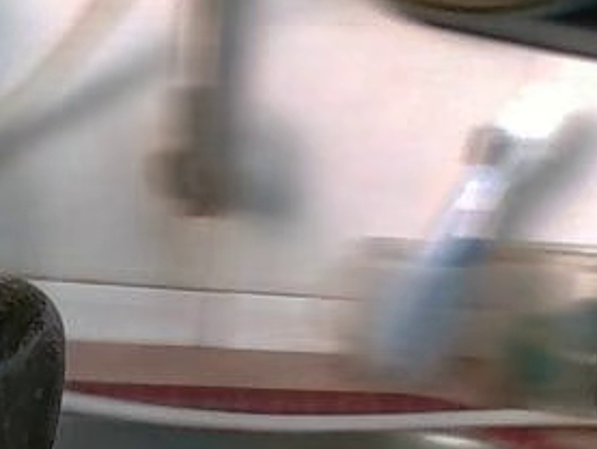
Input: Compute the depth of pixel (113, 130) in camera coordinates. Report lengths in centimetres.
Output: Close to 50.8 centimetres.
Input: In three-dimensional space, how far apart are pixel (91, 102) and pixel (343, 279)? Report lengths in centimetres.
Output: My estimate is 19.2 centimetres.
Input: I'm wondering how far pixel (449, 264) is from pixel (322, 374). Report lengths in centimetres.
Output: ~10.5 centimetres
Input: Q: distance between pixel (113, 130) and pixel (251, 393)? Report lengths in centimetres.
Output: Close to 17.3 centimetres.
